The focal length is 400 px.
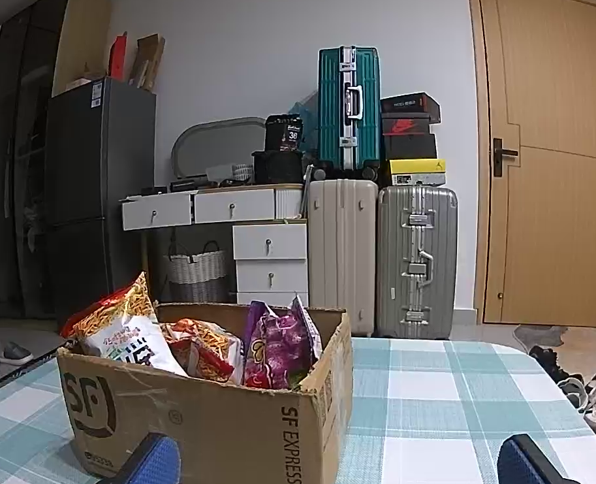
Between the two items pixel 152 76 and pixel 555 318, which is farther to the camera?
pixel 152 76

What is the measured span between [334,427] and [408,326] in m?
1.539

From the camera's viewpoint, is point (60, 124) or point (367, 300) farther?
point (60, 124)

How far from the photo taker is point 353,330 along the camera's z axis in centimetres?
175.7

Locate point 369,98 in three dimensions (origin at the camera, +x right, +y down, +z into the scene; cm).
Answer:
(30.5, -66.1, 172.9)

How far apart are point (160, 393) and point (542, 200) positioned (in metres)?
2.320

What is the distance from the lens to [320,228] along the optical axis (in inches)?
69.15

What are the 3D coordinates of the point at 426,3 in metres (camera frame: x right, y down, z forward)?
(0.701, -1.487, 2.032)

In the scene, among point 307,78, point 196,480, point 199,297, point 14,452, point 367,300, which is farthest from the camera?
point 307,78

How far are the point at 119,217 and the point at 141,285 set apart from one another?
6.510 ft

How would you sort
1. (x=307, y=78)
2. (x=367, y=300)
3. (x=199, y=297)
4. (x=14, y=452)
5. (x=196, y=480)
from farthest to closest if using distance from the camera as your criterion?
(x=307, y=78) > (x=199, y=297) > (x=367, y=300) > (x=14, y=452) > (x=196, y=480)

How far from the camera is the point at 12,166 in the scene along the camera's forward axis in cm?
219.3

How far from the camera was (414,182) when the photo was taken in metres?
1.779

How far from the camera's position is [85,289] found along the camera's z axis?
6.674 ft

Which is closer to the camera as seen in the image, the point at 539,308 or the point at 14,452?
the point at 14,452

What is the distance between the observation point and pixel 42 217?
217.7 cm

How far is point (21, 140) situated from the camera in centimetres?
216.9

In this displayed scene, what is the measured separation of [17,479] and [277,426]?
249 mm

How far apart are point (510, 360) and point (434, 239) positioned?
1230 millimetres

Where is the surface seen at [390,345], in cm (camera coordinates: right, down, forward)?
(12.9, 14.1, 53.3)

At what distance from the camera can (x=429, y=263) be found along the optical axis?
5.390 feet

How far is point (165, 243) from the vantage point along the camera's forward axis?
2.273m

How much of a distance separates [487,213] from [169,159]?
1892 millimetres
